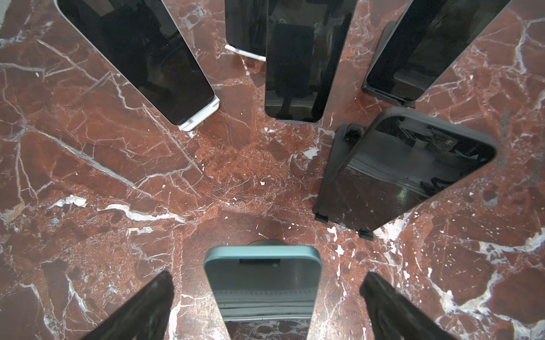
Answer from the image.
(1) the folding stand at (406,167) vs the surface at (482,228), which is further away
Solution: the surface at (482,228)
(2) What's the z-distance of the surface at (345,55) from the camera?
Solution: about 290 mm
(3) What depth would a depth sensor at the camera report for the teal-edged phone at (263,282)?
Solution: about 120 mm
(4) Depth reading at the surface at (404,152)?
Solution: about 130 mm
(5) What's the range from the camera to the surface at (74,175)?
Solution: about 279 mm
